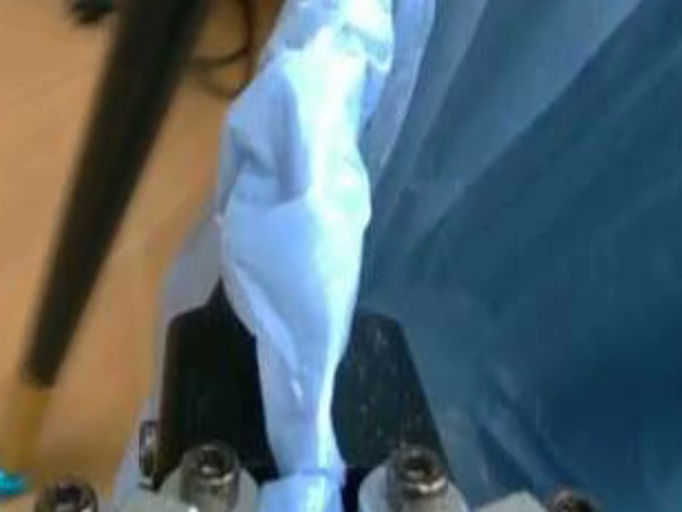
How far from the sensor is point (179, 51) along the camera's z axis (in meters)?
0.334

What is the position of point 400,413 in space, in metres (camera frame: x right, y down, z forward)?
(0.009, 0.019, 0.115)

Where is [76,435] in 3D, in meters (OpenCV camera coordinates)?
(-0.208, 0.107, 0.535)

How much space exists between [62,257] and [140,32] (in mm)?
119

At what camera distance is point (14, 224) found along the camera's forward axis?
597mm

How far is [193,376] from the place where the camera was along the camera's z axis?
114 millimetres

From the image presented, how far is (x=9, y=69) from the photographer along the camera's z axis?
681mm

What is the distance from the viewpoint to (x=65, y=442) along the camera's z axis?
1.730ft

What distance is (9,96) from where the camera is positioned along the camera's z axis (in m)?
0.665

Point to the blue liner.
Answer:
(290, 402)

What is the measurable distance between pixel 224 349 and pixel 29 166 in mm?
589

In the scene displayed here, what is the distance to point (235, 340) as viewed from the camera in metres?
0.120

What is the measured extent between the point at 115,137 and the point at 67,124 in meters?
0.379

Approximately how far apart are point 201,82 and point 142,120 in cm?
49.4

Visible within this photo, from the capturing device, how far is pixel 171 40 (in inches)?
12.94
